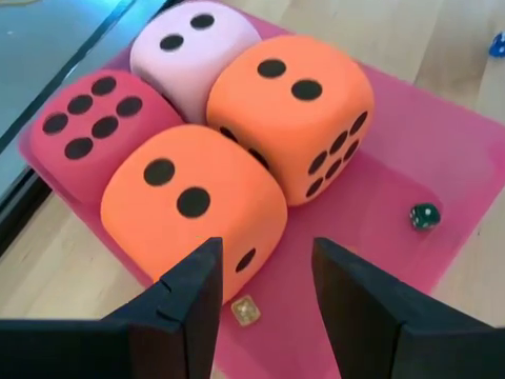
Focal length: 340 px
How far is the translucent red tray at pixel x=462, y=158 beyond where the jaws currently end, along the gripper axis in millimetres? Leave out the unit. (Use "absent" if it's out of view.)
145
